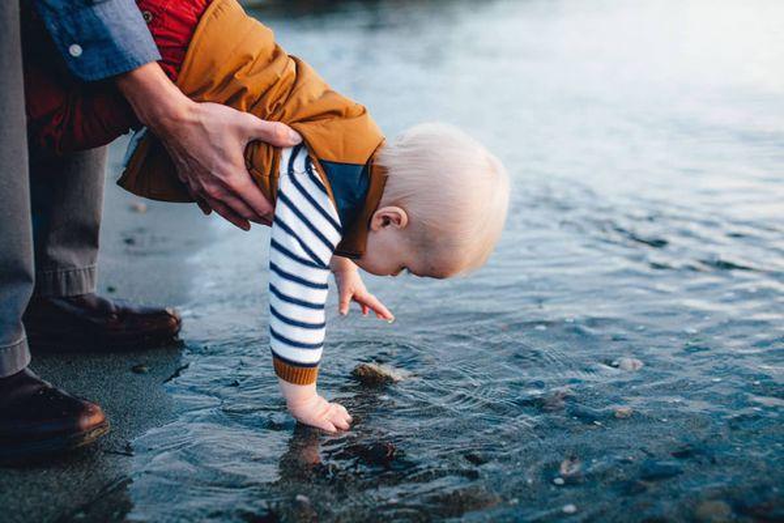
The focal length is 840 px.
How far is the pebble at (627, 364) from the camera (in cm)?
314.8
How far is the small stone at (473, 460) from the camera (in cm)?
249.2
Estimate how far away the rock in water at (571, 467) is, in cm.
241.0
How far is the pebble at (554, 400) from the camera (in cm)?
285.9
